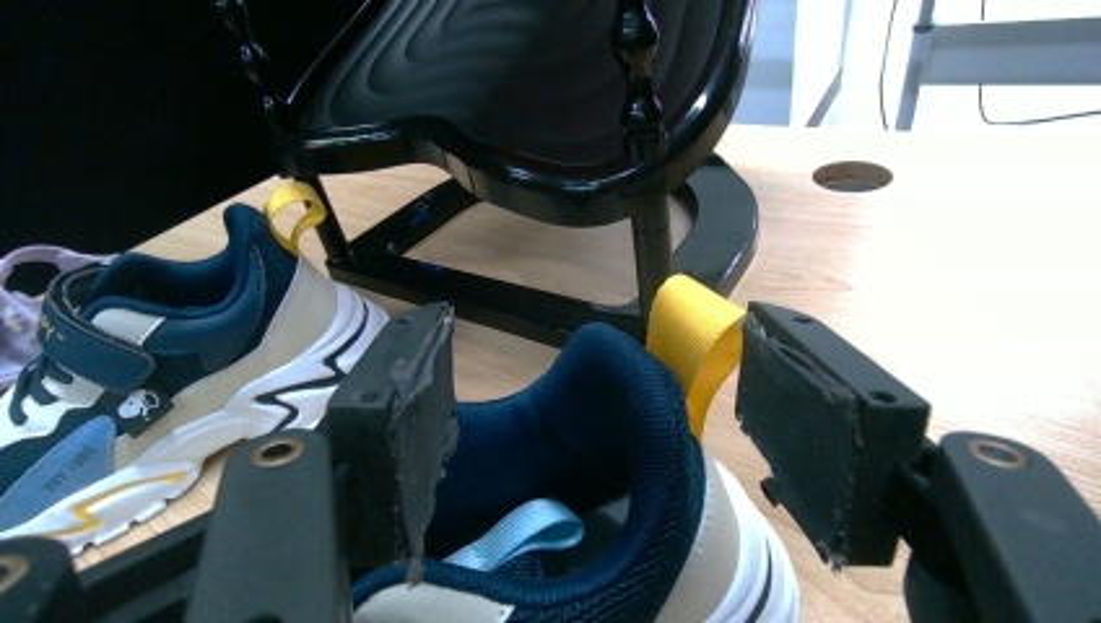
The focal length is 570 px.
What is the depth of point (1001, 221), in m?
0.317
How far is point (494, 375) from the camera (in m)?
0.291
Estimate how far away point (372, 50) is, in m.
0.358
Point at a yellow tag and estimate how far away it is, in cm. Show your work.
Pixel: (694, 330)
Opposite edges: (648, 333), (729, 374)
Span in pixels = sqrt((729 - 648)^2 + (374 - 333)^2) = 91 px
Physical span ≈ 2.1 cm
Depth = focal length * physical span / span in pixels = 570 * 2.1 / 91 = 13.2 cm
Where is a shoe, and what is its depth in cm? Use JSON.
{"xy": [201, 351], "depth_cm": 23.9}
